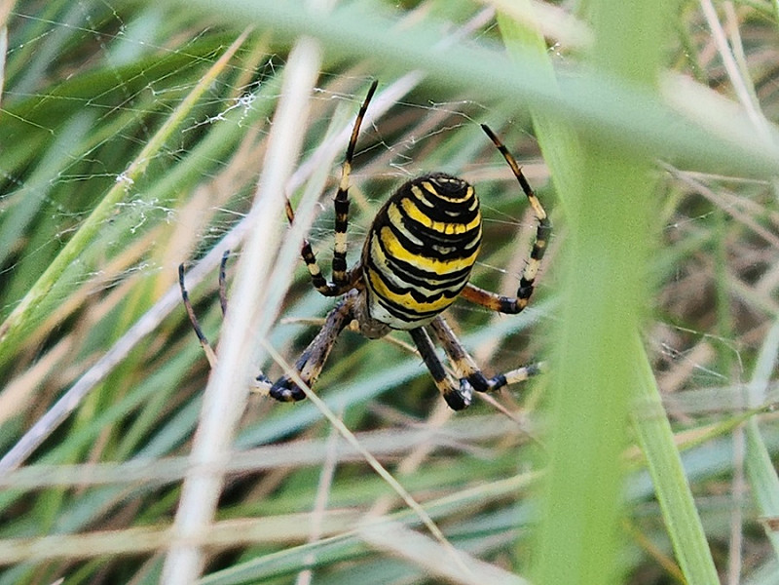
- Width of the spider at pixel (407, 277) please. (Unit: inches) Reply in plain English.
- Width-wise, the spider at pixel (407, 277) comes in at 1.3 inches.
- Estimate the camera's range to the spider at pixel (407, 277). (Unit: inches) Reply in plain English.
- The range from the camera to the spider at pixel (407, 277) is 4.2 inches.
